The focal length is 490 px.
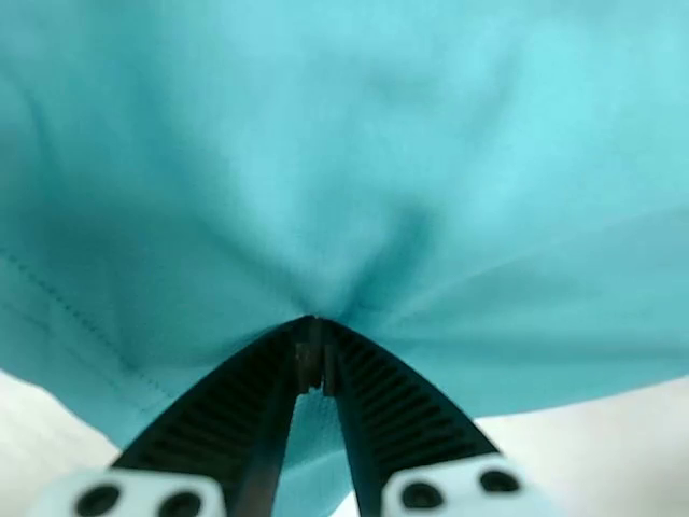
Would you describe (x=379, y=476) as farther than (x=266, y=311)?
No

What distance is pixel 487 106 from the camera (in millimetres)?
113

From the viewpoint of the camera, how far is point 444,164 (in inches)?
4.71

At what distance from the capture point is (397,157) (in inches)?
4.64

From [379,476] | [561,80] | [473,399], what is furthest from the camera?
[473,399]

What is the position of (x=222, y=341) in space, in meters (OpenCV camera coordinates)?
(-0.031, 0.025, 0.137)

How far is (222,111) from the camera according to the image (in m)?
0.107

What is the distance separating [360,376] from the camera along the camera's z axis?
10.5cm

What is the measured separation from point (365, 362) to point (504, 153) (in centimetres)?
6.1

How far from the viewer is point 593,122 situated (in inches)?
4.57

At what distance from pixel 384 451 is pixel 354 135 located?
0.224ft

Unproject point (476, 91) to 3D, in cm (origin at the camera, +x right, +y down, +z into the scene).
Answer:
(3.2, -3.6, 11.1)

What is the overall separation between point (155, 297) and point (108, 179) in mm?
34

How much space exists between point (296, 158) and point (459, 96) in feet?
0.130

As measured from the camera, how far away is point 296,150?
0.114 m

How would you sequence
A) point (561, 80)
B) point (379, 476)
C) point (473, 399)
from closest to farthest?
point (379, 476) → point (561, 80) → point (473, 399)

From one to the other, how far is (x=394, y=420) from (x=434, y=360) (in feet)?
0.207

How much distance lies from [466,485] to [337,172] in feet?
0.238

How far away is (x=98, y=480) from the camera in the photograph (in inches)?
2.89

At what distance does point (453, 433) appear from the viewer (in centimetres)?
8.8

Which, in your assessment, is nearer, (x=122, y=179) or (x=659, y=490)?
(x=122, y=179)

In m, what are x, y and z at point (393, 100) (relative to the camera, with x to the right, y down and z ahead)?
(0.014, -0.034, 0.110)

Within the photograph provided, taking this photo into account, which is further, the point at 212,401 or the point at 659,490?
the point at 659,490
